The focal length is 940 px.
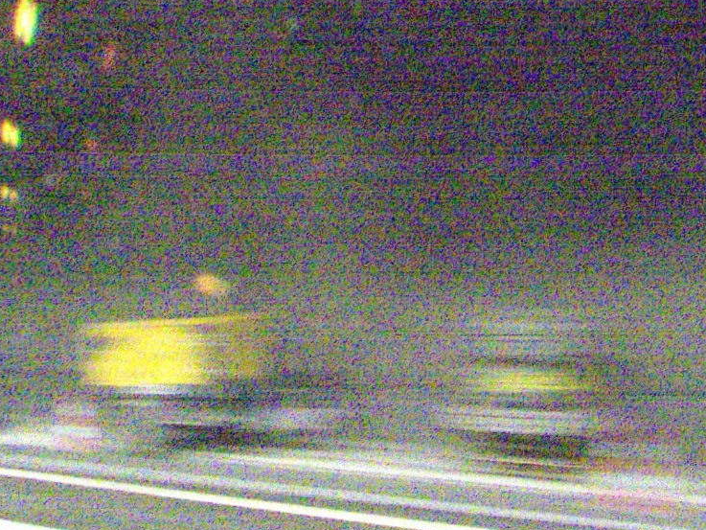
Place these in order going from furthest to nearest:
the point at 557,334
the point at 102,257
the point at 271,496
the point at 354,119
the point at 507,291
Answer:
the point at 102,257 > the point at 354,119 > the point at 507,291 > the point at 557,334 > the point at 271,496

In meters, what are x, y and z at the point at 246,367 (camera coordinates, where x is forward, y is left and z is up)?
(11.65, 1.27, -1.21)

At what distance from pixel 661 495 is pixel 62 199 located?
11385 mm

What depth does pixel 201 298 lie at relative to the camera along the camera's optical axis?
14705mm

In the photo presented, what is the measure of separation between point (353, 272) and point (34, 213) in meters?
6.78

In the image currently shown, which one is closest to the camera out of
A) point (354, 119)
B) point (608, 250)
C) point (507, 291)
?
point (608, 250)

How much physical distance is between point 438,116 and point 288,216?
9.74 feet

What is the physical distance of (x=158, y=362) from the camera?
1183 cm

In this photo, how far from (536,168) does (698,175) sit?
1922mm

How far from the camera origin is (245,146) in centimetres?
1349

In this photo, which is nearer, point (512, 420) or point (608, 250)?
point (512, 420)

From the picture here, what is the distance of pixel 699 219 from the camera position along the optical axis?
9.90 m

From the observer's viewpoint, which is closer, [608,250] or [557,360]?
[557,360]

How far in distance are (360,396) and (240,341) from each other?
1.94 m

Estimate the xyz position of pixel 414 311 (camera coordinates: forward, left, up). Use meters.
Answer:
(12.27, -0.81, -0.59)

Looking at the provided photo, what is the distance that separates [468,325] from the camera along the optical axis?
986 cm

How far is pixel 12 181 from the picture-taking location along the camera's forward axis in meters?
16.9

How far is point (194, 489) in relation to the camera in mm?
9064

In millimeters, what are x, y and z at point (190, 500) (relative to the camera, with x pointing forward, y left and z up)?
(8424, 1422, -2007)

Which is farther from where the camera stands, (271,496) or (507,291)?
(507,291)

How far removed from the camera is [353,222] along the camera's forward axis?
12802mm

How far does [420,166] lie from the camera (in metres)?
11.9

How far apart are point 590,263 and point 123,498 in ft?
18.6
